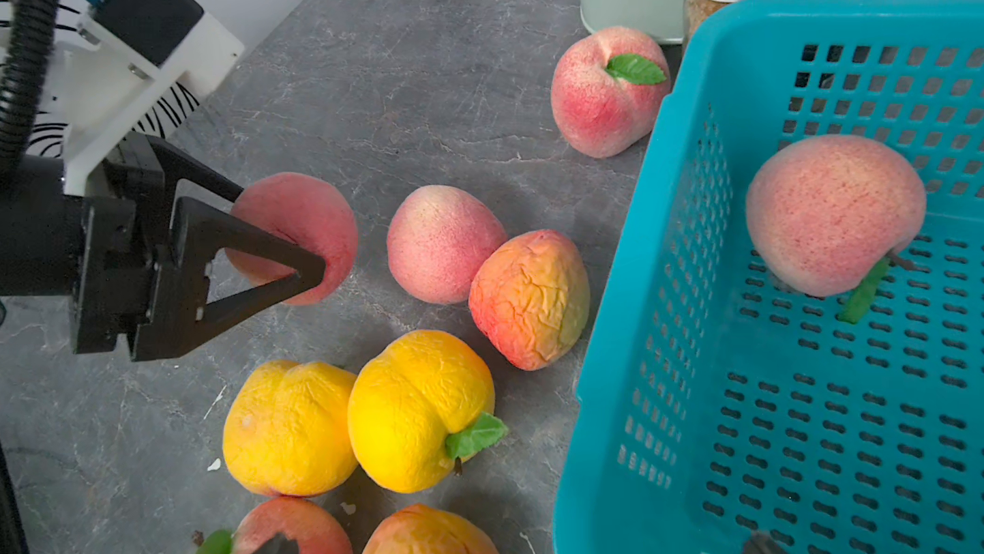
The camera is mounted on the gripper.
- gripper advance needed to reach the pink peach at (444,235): 7.1 inches
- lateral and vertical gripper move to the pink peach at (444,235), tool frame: left 1.8 inches, then down 1.0 inches
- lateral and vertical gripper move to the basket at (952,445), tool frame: right 7.9 inches, then down 3.3 inches
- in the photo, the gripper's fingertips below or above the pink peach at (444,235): below
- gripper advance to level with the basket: 3.6 inches
